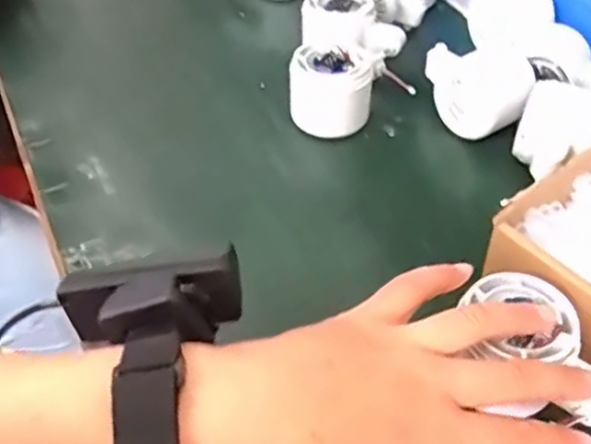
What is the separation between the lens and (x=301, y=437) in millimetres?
243

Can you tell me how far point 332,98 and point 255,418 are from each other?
0.28 meters

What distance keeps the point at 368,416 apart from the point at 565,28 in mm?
381

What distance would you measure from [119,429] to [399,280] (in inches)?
5.44

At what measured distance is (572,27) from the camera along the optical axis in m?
0.51

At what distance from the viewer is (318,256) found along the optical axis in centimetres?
54.2

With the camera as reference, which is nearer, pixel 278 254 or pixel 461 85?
pixel 461 85

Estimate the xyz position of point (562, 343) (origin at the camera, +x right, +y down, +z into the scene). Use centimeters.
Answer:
(12.4, 5.7, 30.4)

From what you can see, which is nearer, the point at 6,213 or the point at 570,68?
the point at 570,68

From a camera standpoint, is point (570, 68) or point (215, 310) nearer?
point (215, 310)

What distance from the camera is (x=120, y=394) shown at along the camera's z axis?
235 millimetres

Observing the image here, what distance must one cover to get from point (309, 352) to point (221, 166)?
0.28 m

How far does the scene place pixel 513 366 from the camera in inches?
10.90

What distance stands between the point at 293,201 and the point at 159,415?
316 millimetres

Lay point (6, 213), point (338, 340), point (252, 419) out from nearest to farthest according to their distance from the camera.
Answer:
point (252, 419), point (338, 340), point (6, 213)

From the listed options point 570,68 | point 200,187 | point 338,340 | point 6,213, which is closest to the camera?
point 338,340

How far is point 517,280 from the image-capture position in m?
0.33

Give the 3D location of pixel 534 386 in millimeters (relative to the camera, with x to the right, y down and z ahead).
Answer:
(101, 69, 274)

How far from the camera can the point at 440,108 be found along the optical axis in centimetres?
49.1

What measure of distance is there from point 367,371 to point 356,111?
260mm

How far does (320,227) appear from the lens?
21.15 inches

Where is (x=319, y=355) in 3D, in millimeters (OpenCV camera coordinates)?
(10, 54, 268)

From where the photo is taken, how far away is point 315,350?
27.1 centimetres
